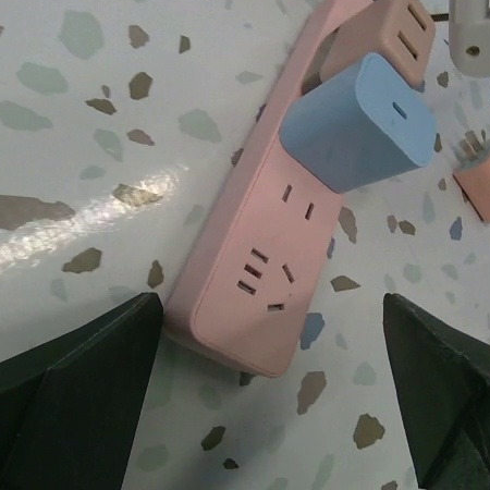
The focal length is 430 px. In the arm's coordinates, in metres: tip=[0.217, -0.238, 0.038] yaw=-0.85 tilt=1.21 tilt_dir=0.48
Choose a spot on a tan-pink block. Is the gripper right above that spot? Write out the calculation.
Tan-pink block: at (394, 27)
Spot straight below the gripper: (266, 303)
Offset right in the image ≈ 0.026 m
Offset up in the image ≈ 0.098 m
Image right, in the arm's axes = (cos(yaw), sin(yaw)) = (cos(-0.85), sin(-0.85)) = (0.660, -0.751)
Image up, in the arm's axes = (-sin(yaw), cos(yaw)) = (0.751, 0.660)
Move = offset right × image right + offset up × image up = 0.026 × (0.660, -0.751) + 0.098 × (0.751, 0.660) = (0.091, 0.045) m
Target = tip + move = (0.217, -0.238) + (0.091, 0.045) = (0.308, -0.193) m
Length of the move = √(0.091² + 0.045²) = 0.102 m
Lined up (within 0.02 m)? 0.102 ≥ 0.02, so no
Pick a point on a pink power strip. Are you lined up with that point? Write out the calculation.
Pink power strip: at (237, 307)
Spot straight below the gripper: (266, 303)
Offset right in the image ≈ -0.012 m
Offset up in the image ≈ -0.003 m
Image right, in the arm's axes = (cos(yaw), sin(yaw)) = (cos(-0.85), sin(-0.85)) = (0.660, -0.751)
Image up, in the arm's axes = (-sin(yaw), cos(yaw)) = (0.751, 0.660)
Move = offset right × image right + offset up × image up = -0.012 × (0.660, -0.751) + (-0.003) × (0.751, 0.660) = (-0.010, 0.007) m
Target = tip + move = (0.217, -0.238) + (-0.010, 0.007) = (0.207, -0.231) m
Length of the move = √((-0.010)² + 0.007²) = 0.012 m
Lined up (within 0.02 m)? 0.012 < 0.02, so yes
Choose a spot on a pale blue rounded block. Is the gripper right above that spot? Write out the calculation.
Pale blue rounded block: at (358, 131)
Spot straight below the gripper: (266, 303)
Offset right in the image ≈ 0.014 m
Offset up in the image ≈ 0.055 m
Image right, in the arm's axes = (cos(yaw), sin(yaw)) = (cos(-0.85), sin(-0.85)) = (0.660, -0.751)
Image up, in the arm's axes = (-sin(yaw), cos(yaw)) = (0.751, 0.660)
Move = offset right × image right + offset up × image up = 0.014 × (0.660, -0.751) + 0.055 × (0.751, 0.660) = (0.051, 0.026) m
Target = tip + move = (0.217, -0.238) + (0.051, 0.026) = (0.268, -0.212) m
Length of the move = √(0.051² + 0.026²) = 0.057 m
Lined up (within 0.02 m)? 0.057 ≥ 0.02, so no
